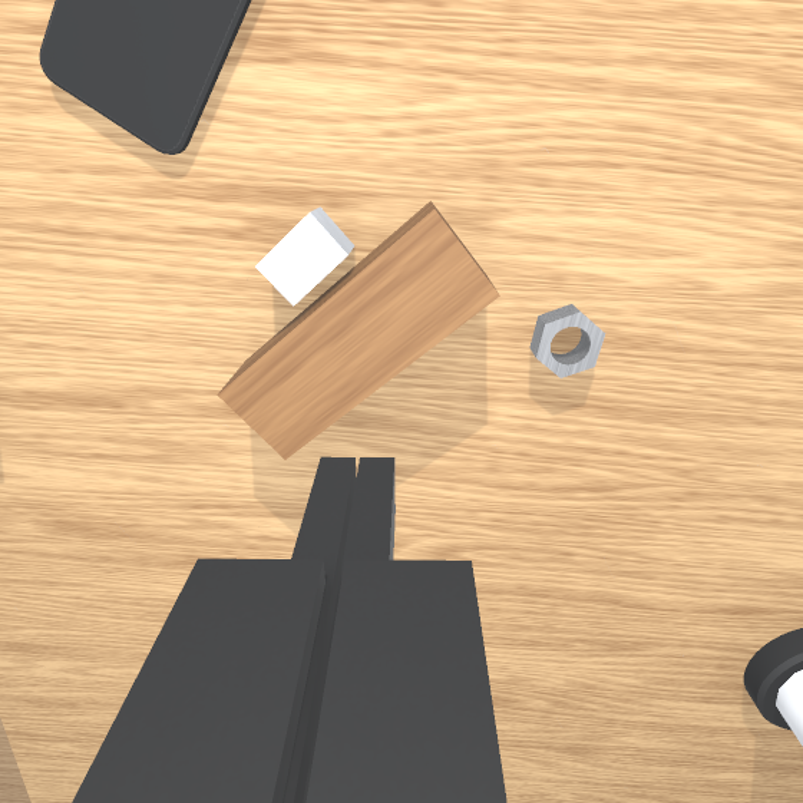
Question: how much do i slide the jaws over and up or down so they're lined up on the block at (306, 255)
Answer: 3.9 centimetres left, 1.3 centimetres up

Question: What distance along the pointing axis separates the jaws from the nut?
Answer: 18.4 centimetres

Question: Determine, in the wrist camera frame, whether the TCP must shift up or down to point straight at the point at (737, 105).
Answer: up

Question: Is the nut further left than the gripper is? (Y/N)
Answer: N

